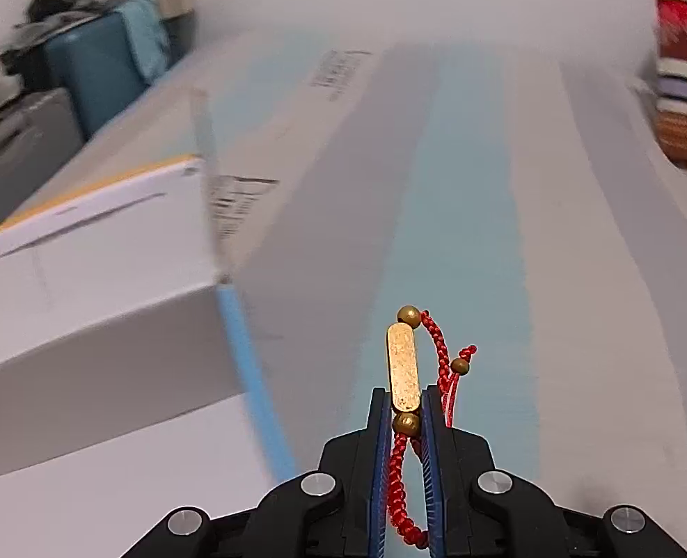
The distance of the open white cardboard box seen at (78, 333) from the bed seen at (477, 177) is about 527 millimetres.
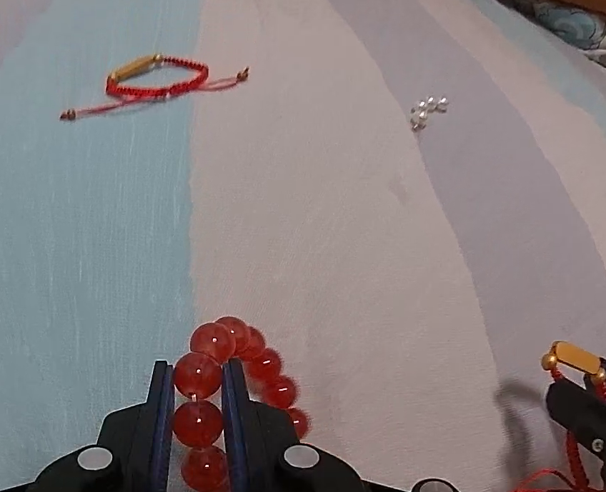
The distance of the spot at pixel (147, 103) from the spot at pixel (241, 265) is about 129 millimetres.
